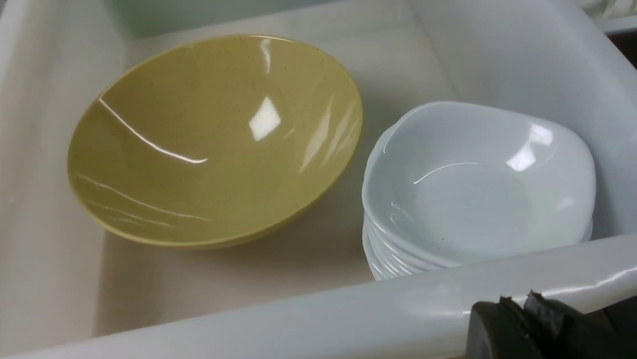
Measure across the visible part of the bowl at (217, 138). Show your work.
Physical size ~ 21.8 cm
Edges: (69, 179), (361, 106)
Apparent size = sqrt((361 - 69)**2 + (179 - 106)**2) = 301 px
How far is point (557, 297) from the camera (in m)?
0.21
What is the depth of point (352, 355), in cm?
20.9
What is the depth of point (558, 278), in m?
0.22
